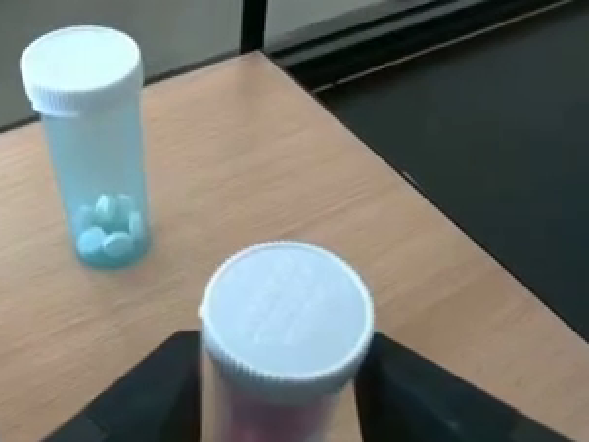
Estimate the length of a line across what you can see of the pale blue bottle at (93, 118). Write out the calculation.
Actual span ≈ 6.5 cm
Endpoints: (73, 28), (125, 264)
Apparent span = √((125 - 73)² + (264 - 28)²) = 242 px
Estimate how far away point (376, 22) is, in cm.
32.4
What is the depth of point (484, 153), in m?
0.283
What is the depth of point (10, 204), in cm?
19.6
